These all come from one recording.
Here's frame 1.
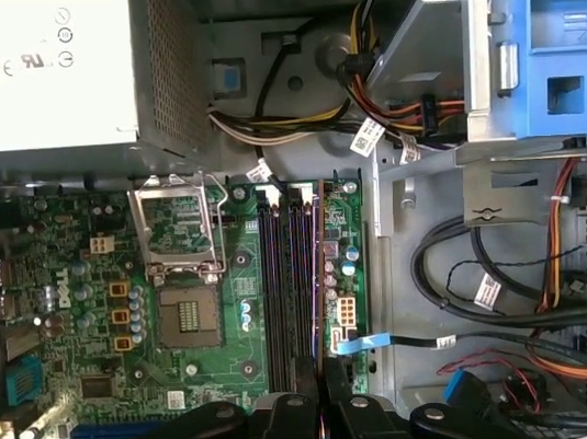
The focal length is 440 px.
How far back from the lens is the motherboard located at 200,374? roughly 29.1 cm
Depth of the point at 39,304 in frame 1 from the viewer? roughly 28.9 cm
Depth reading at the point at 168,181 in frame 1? roughly 25.8 cm
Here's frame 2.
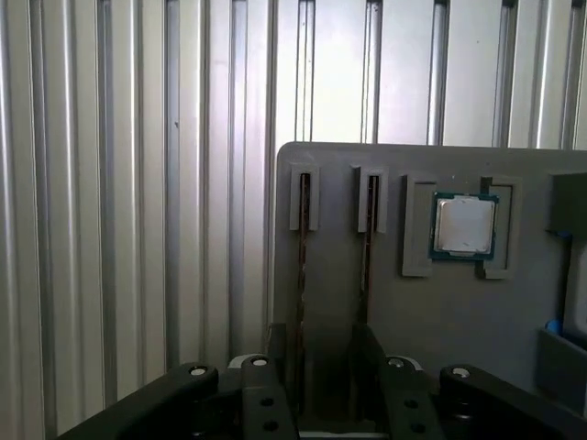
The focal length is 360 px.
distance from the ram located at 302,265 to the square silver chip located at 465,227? roughly 9.3 cm
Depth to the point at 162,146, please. roughly 21.5 cm
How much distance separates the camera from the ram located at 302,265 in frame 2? roughly 21.1 cm
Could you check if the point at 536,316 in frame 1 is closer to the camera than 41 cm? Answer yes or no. yes
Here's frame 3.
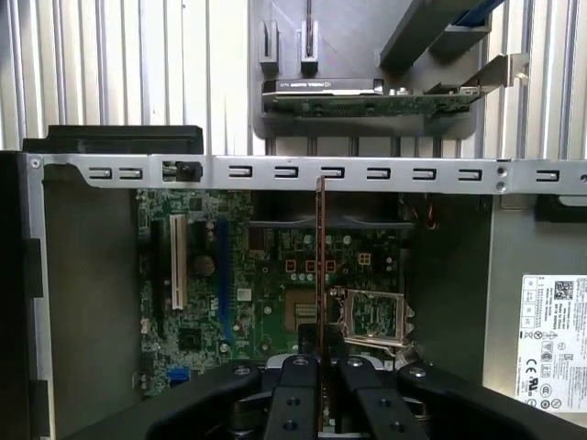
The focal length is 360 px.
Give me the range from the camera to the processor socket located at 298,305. roughly 34.1 cm
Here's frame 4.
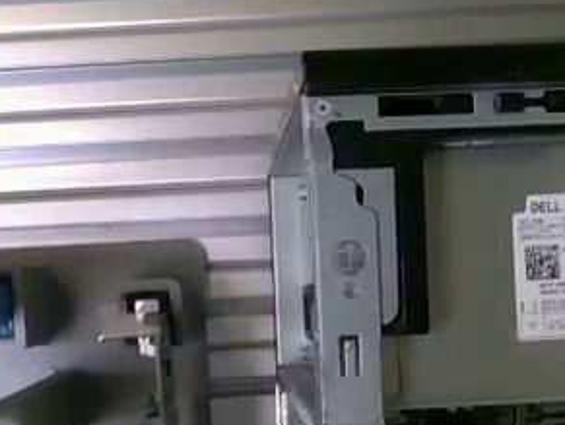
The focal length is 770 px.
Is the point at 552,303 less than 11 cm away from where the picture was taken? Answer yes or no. no
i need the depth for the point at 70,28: roughly 38.3 cm
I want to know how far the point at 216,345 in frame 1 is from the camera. roughly 28.8 cm
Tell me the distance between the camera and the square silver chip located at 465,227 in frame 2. roughly 19.9 cm
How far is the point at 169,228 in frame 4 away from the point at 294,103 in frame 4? roughly 15.5 cm
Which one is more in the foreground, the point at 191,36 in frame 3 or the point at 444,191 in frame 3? the point at 444,191 in frame 3
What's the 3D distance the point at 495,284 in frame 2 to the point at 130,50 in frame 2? roughly 25.7 cm
